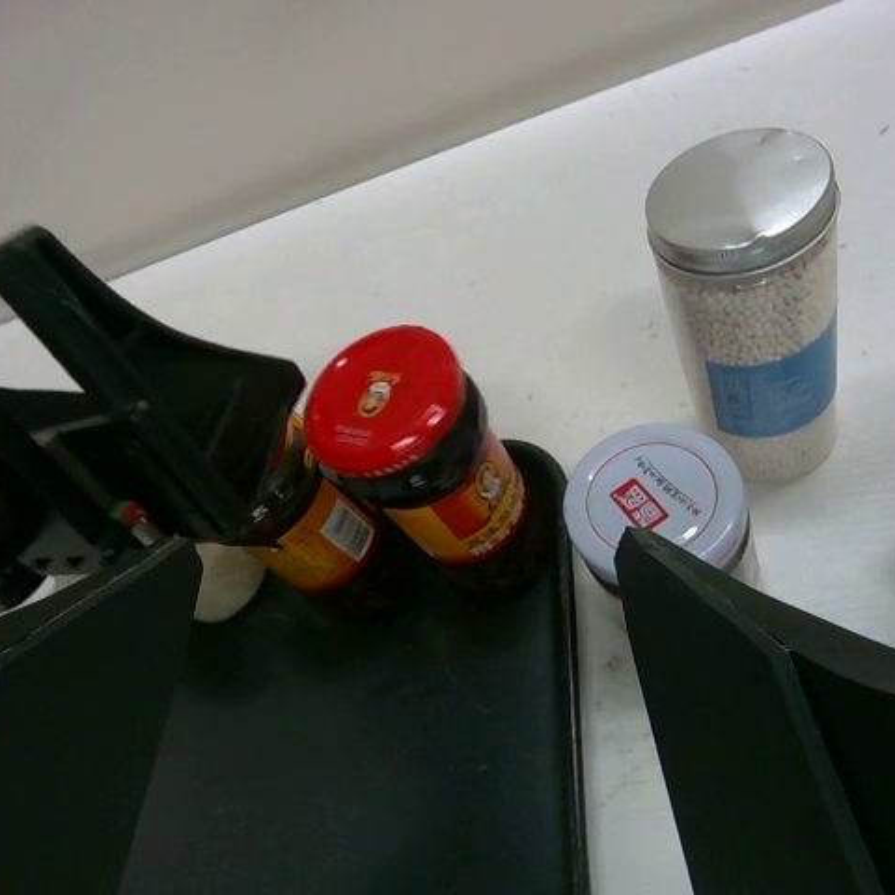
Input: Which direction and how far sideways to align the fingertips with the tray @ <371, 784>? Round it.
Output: It comes to 2 cm left.
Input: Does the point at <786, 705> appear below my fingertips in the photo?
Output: Yes.
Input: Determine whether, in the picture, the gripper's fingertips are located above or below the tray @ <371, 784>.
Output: In the picture, the gripper's fingertips are above the tray @ <371, 784>.
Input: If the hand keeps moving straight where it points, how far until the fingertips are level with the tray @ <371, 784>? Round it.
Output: 2 cm from the fingertips.
